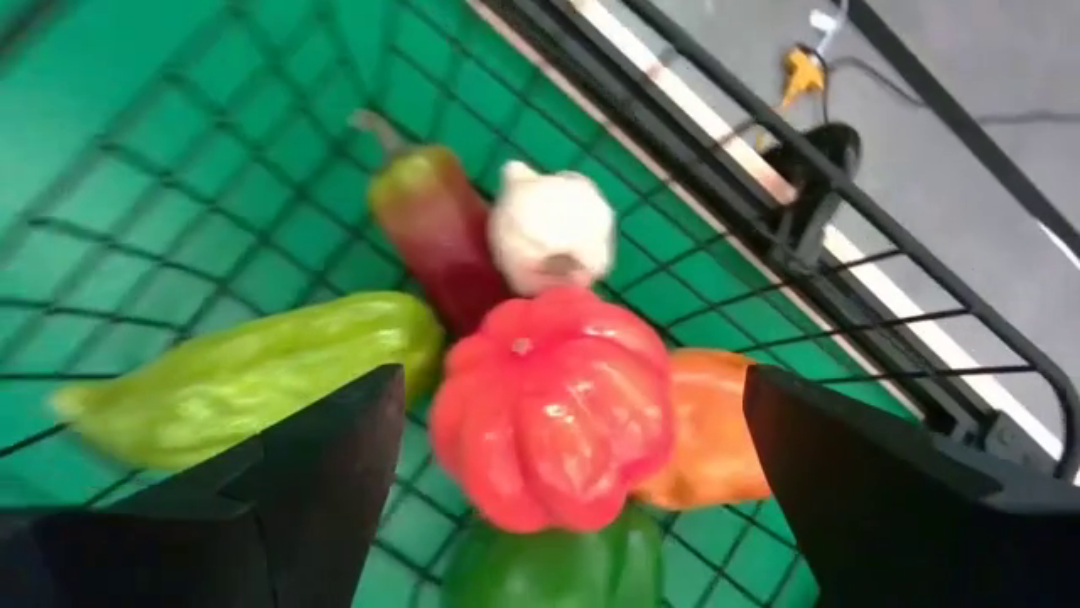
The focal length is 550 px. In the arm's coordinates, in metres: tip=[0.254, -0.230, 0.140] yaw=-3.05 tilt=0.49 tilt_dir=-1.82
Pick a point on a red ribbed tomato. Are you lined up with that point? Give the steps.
Red ribbed tomato: at (549, 406)
Going straight down, the gripper lands at: (550, 385)
Gap right in the picture ≈ 0.000 m
Gap up in the picture ≈ -0.005 m
Picture right, in the arm's axes = (cos(yaw), sin(yaw)) = (cos(-3.05), sin(-3.05)) = (-0.996, -0.091)
Picture up, in the arm's axes = (-sin(yaw), cos(yaw)) = (0.091, -0.996)
Move = gap right × picture right + gap up × picture up = 0.000 × (-0.996, -0.091) + (-0.005) × (0.091, -0.996) = (0.000, 0.005) m
Goal = tip + move = (0.254, -0.230) + (0.000, 0.005) = (0.254, -0.225) m
Distance to move = √(0.000² + 0.005²) = 0.005 m
Lined up (within 0.02 m)? 0.005 < 0.02, so yes
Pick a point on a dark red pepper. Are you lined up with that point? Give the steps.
Dark red pepper: at (429, 228)
Going straight down, the gripper lands at: (550, 385)
Gap right in the picture ≈ -0.035 m
Gap up in the picture ≈ 0.056 m
Picture right, in the arm's axes = (cos(yaw), sin(yaw)) = (cos(-3.05), sin(-3.05)) = (-0.996, -0.091)
Picture up, in the arm's axes = (-sin(yaw), cos(yaw)) = (0.091, -0.996)
Move = gap right × picture right + gap up × picture up = -0.035 × (-0.996, -0.091) + 0.056 × (0.091, -0.996) = (0.040, -0.053) m
Goal = tip + move = (0.254, -0.230) + (0.040, -0.053) = (0.294, -0.283) m
Distance to move = √(0.040² + (-0.053)²) = 0.066 m
Lined up (within 0.02 m)? 0.066 ≥ 0.02, so no
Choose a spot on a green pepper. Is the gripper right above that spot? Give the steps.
Green pepper: at (557, 566)
Going straight down, the gripper lands at: (550, 385)
Gap right in the picture ≈ 0.012 m
Gap up in the picture ≈ -0.065 m
Picture right, in the arm's axes = (cos(yaw), sin(yaw)) = (cos(-3.05), sin(-3.05)) = (-0.996, -0.091)
Picture up, in the arm's axes = (-sin(yaw), cos(yaw)) = (0.091, -0.996)
Move = gap right × picture right + gap up × picture up = 0.012 × (-0.996, -0.091) + (-0.065) × (0.091, -0.996) = (-0.018, 0.064) m
Goal = tip + move = (0.254, -0.230) + (-0.018, 0.064) = (0.236, -0.166) m
Distance to move = √((-0.018)² + 0.064²) = 0.066 m
Lined up (within 0.02 m)? 0.066 ≥ 0.02, so no
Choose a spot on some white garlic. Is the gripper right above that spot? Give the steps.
White garlic: at (552, 228)
Going straight down, the gripper lands at: (550, 385)
Gap right in the picture ≈ 0.009 m
Gap up in the picture ≈ 0.053 m
Picture right, in the arm's axes = (cos(yaw), sin(yaw)) = (cos(-3.05), sin(-3.05)) = (-0.996, -0.091)
Picture up, in the arm's axes = (-sin(yaw), cos(yaw)) = (0.091, -0.996)
Move = gap right × picture right + gap up × picture up = 0.009 × (-0.996, -0.091) + 0.053 × (0.091, -0.996) = (-0.004, -0.054) m
Goal = tip + move = (0.254, -0.230) + (-0.004, -0.054) = (0.250, -0.284) m
Distance to move = √((-0.004)² + (-0.054)²) = 0.054 m
Lined up (within 0.02 m)? 0.054 ≥ 0.02, so no
